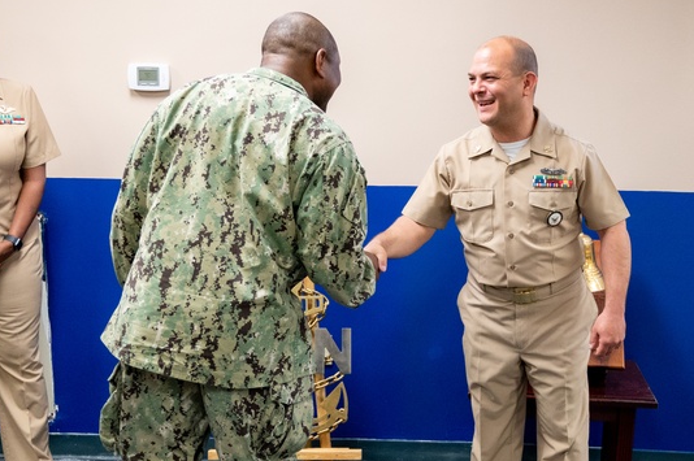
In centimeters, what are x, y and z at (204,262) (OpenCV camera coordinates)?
(-29, 7, 201)

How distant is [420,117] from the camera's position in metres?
3.43

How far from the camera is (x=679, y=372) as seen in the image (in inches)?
134

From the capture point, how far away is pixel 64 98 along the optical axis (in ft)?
11.7

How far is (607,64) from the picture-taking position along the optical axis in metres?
3.33

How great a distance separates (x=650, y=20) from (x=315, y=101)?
1593 millimetres

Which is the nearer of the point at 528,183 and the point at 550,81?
the point at 528,183

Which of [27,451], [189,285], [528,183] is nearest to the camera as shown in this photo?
[189,285]

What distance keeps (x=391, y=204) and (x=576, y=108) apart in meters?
0.73

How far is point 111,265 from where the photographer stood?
3572 millimetres

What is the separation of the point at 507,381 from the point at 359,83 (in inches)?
49.9

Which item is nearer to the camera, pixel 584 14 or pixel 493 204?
pixel 493 204

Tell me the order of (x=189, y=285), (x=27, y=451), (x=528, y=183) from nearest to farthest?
(x=189, y=285)
(x=528, y=183)
(x=27, y=451)

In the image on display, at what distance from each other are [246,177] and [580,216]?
3.56 ft

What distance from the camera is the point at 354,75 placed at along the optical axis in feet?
11.3

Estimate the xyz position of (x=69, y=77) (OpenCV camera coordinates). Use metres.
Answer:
(-0.98, -0.54, 3.55)

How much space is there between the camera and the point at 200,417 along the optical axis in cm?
216

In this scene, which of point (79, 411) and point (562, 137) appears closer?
point (562, 137)

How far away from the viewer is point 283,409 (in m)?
2.13

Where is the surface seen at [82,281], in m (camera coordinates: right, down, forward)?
(-0.96, 0.19, 3.60)

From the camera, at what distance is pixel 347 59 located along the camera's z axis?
11.3ft

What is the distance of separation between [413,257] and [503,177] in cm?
87

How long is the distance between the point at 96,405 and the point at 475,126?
174 cm
